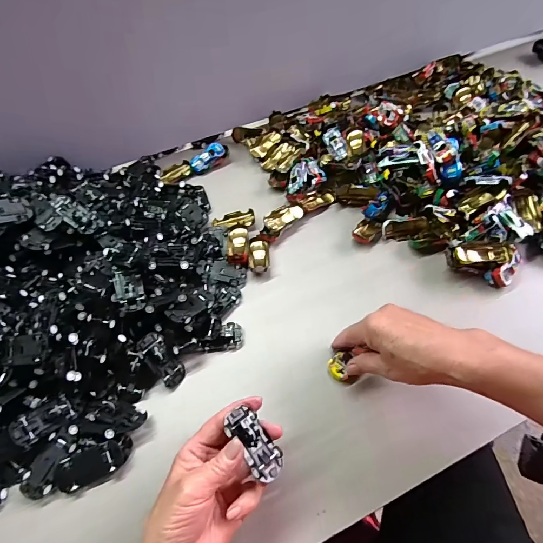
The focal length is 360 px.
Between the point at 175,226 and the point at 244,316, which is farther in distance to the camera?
the point at 175,226

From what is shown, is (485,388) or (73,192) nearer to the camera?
(485,388)

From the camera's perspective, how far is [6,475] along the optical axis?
14.15 inches

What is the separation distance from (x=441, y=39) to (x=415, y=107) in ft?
1.852

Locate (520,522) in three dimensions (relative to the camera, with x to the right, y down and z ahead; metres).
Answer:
(0.328, 0.331, 0.473)

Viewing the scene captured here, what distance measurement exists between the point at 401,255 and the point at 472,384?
9.01 inches

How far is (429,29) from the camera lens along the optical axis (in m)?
1.042

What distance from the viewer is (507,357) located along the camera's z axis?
281 mm

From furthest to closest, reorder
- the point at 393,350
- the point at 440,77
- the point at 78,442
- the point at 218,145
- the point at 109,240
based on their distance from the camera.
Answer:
the point at 440,77 > the point at 218,145 > the point at 109,240 > the point at 78,442 > the point at 393,350

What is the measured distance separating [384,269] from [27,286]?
18.05 inches

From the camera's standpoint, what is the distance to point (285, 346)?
1.403 ft

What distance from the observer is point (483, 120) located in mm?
550

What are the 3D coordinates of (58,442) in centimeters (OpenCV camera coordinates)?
(-21.7, 17.4, 36.5)

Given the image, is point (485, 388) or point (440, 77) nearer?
point (485, 388)

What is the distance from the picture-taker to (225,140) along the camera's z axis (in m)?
0.647

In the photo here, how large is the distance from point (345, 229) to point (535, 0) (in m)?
0.839

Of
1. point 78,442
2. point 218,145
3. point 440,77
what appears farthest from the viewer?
point 440,77

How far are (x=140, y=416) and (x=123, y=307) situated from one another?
0.392ft

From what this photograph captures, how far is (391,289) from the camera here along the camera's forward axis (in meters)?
0.452

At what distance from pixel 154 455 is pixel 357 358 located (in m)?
0.236

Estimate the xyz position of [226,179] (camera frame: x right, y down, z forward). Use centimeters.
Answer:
(-7.4, -15.3, 59.4)

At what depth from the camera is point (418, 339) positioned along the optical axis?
1.017 ft

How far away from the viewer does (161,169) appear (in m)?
0.607
